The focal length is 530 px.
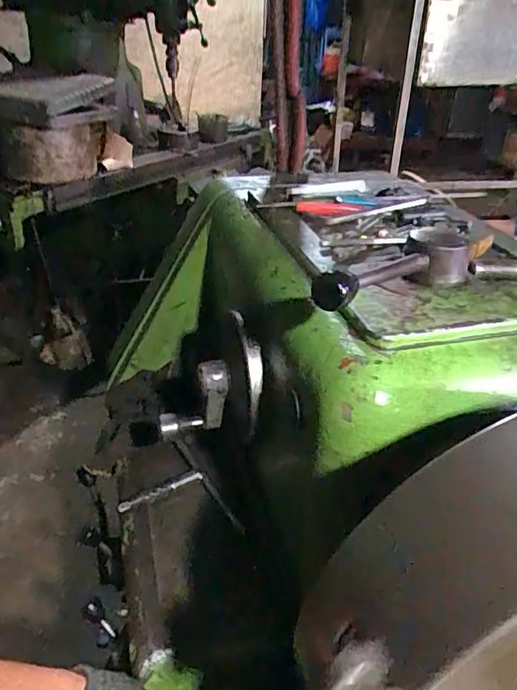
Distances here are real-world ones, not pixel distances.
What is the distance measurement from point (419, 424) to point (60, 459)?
164.6 cm

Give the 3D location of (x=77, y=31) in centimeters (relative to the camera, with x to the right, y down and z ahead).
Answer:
(-72.4, -125.1, 213.3)

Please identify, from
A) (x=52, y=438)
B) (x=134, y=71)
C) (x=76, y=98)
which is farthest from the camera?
(x=134, y=71)

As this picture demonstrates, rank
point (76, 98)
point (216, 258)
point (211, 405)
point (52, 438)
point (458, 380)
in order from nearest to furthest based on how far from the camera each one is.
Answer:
point (458, 380)
point (211, 405)
point (216, 258)
point (76, 98)
point (52, 438)

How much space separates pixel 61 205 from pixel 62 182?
0.069m

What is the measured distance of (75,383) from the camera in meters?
2.191

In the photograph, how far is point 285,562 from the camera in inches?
27.22

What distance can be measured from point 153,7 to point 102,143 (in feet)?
2.468

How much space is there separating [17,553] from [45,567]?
102mm

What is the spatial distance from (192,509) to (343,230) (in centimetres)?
45.3

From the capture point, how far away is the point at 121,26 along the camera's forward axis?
2.414 meters

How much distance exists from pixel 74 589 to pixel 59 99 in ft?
4.587

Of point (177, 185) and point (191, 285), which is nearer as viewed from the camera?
point (191, 285)

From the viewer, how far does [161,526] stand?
2.507ft

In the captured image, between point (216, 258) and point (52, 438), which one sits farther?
point (52, 438)

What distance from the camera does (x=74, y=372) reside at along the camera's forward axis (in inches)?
87.23

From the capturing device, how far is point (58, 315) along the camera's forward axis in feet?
7.337

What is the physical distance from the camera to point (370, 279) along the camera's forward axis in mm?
475

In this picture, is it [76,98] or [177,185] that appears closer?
[76,98]

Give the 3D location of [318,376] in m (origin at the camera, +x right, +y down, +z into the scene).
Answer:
(0.053, 0.028, 0.469)

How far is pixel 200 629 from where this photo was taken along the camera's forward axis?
2.163 ft

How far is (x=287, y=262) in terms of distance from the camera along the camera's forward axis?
611 mm

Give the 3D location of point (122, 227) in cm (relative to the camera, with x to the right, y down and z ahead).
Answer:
(-55.9, -48.2, 219.1)
